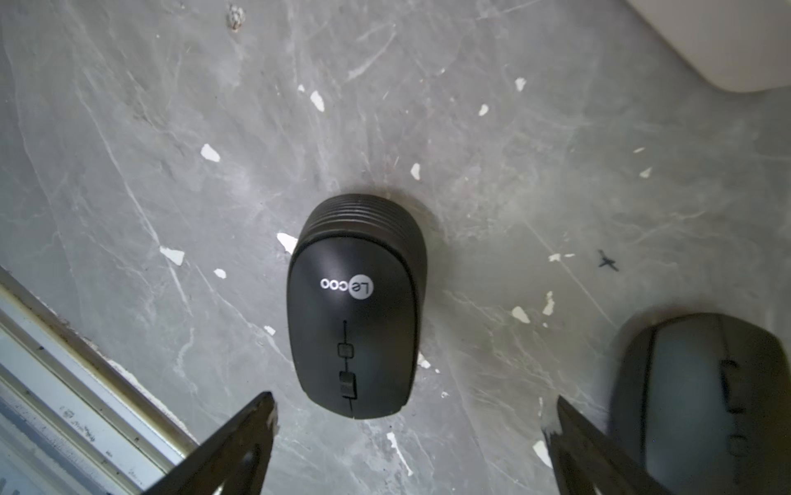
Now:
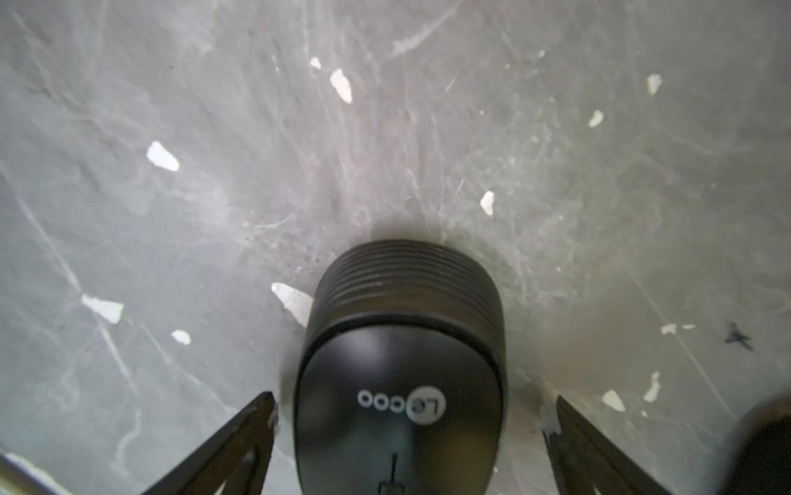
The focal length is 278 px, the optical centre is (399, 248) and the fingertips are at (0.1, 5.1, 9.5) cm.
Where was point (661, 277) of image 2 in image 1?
[544, 218]
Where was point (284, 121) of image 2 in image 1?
[283, 126]
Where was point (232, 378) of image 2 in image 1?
[253, 301]
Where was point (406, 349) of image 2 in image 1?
[348, 252]
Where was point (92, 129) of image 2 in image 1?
[169, 138]
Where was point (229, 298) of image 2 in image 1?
[250, 244]
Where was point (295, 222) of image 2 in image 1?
[291, 191]
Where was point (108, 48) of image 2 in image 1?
[180, 88]
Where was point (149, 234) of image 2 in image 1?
[201, 204]
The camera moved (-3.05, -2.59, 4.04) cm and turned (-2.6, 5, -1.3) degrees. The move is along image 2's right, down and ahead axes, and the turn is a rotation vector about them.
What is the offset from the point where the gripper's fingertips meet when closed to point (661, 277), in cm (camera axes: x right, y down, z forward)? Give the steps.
In image 1: (544, 218)
Lens distortion: small
Corrected for the turn = (544, 218) rotated by (2.6, -5, 1.3) degrees = (516, 210)
Parallax in x = 516 - 661 = -145 px
Pixels from centre = 516 - 399 = 117 px
Depth = (focal length · move right - pixels from centre · move ahead) / parallax = (278 · (-3.05) - 117 · 4.04) / (-145) = (-847.9 - 472.68) / (-145) = -1320.58 / (-145) = 9.1 cm
Right of the camera = (x - centre x) · depth / focal length = (661 - 399) · 9.1 / 278 = 8.6 cm
Down from the camera = (y - centre y) · depth / focal length = (277 - 248) · 9.1 / 278 = 0.9 cm
From the fingertips = (right, down, depth) - fingertips = (8.6, 0.9, 9.1) - (0.1, 5.1, 9.5) = (8.5, -4.2, -0.4) cm
Between the fingers? no
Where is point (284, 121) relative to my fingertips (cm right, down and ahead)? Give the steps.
In image 1: (283, 126)
Lens distortion: small
Corrected for the turn = (283, 126) rotated by (2.6, -5, 1.3) degrees = (254, 102)
Parallax in x = 254 - 284 = -30 px
Pixels from centre = 254 - 399 = -145 px
Depth = (focal length · move right - pixels from centre · move ahead) / parallax = (278 · (-3.05) - (-145) · 4.04) / (-30) = (-847.9 - (-585.8)) / (-30) = -262.1 / (-30) = 8.7 cm
Right of the camera ≈ -3.6 cm
Down from the camera ≈ -3.7 cm
From the fingertips = (right, down, depth) - fingertips = (-3.6, -3.7, 8.7) - (0.1, 5.1, 9.5) = (-3.7, -8.8, -0.8) cm
Between the fingers? no
